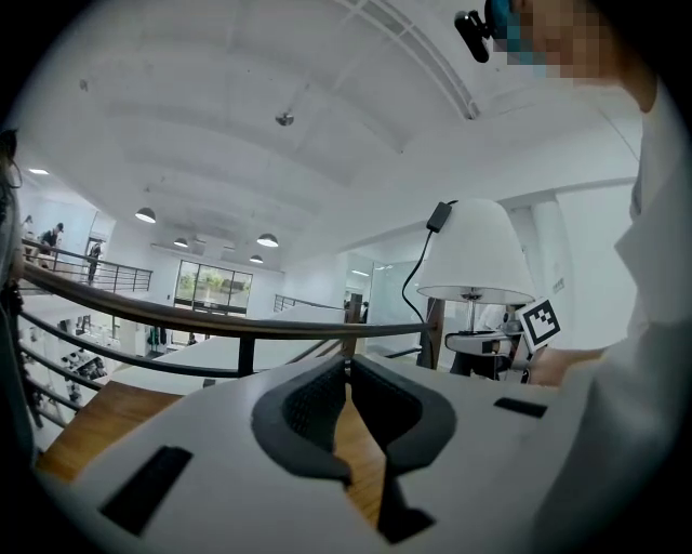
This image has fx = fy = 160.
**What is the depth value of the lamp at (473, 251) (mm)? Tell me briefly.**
Measured from the camera, the lamp at (473, 251) is 210 mm away.

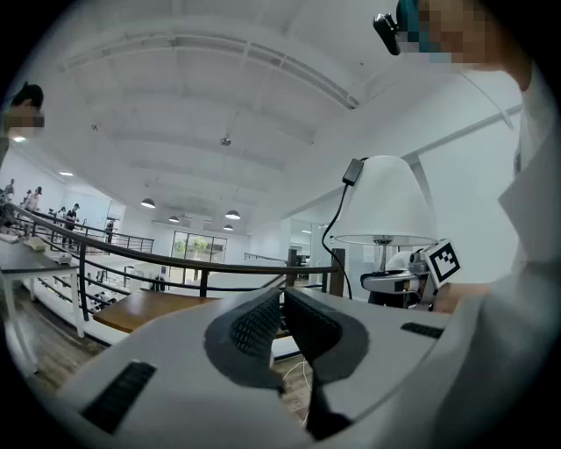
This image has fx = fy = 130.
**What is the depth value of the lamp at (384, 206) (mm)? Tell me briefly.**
Measured from the camera, the lamp at (384, 206) is 192 mm away.

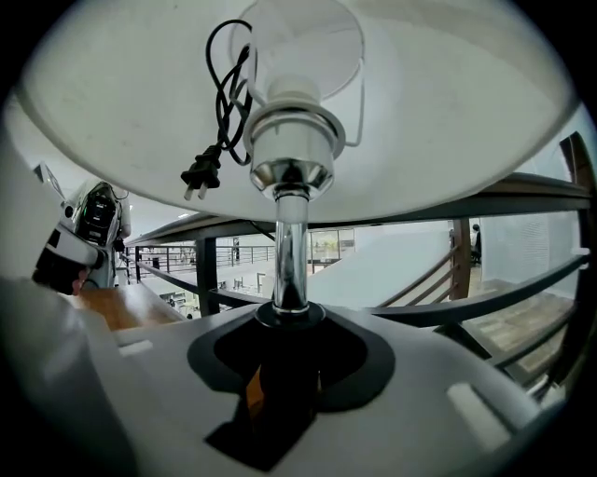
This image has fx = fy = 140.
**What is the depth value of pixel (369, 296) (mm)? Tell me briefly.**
Measured from the camera, pixel (369, 296) is 1434 mm away.

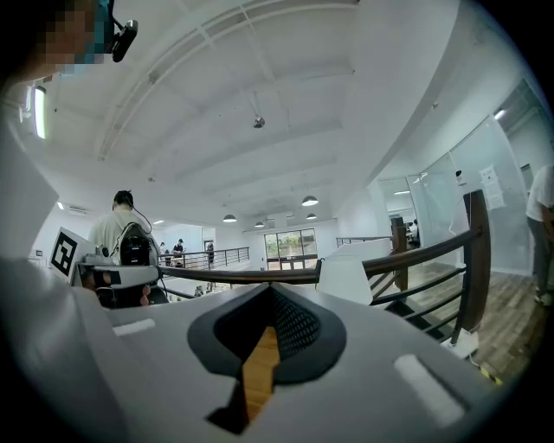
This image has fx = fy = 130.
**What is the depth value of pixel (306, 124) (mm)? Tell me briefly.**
Measured from the camera, pixel (306, 124) is 2523 mm away.

